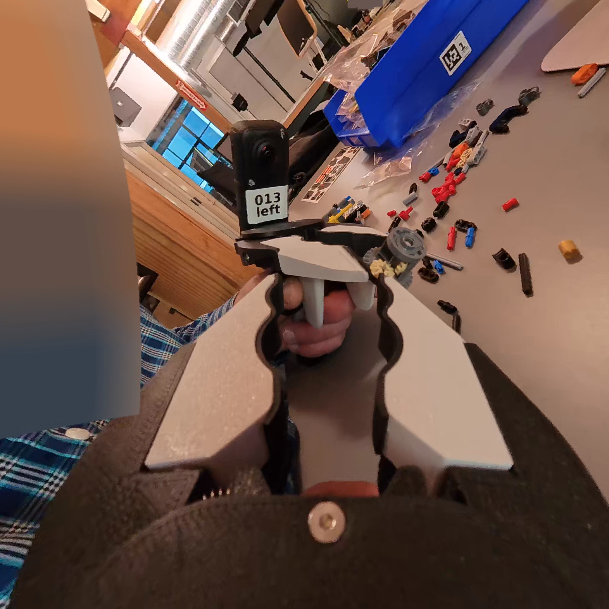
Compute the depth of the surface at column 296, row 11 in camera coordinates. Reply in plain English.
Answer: The depth is 1903 mm.
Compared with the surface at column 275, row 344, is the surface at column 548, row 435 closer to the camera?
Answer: Yes.
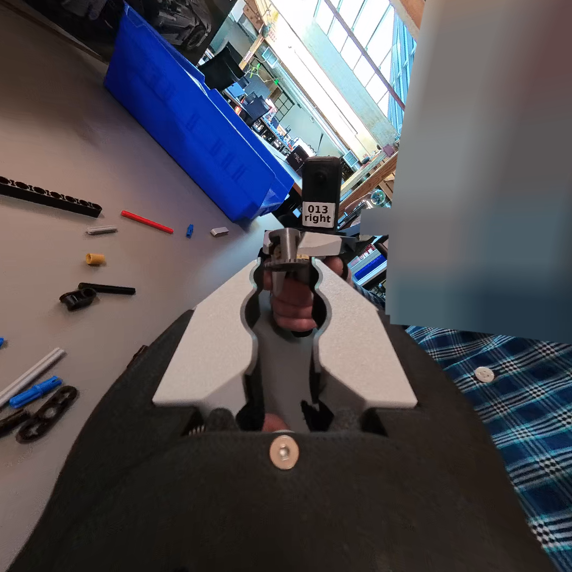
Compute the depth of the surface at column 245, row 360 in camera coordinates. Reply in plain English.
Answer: The depth is 73 mm.
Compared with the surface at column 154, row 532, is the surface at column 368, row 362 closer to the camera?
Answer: No.
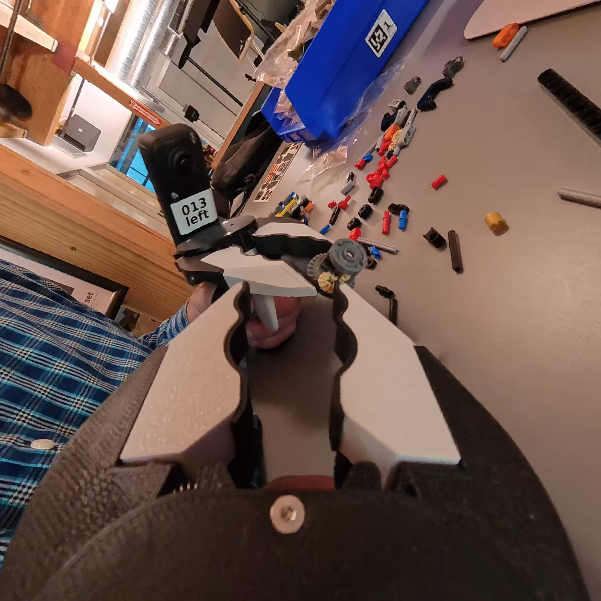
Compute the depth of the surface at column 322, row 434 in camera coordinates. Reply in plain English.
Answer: The depth is 197 mm.
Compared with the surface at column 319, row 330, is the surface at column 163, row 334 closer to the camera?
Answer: No.
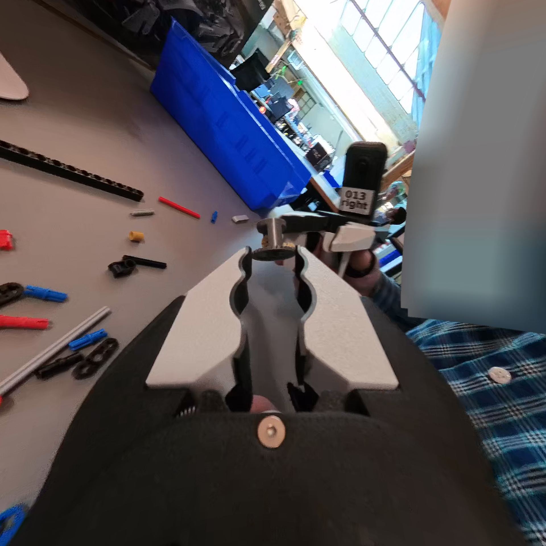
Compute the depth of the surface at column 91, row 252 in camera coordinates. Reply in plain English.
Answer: The depth is 151 mm.
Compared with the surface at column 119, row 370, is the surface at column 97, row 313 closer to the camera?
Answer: No.
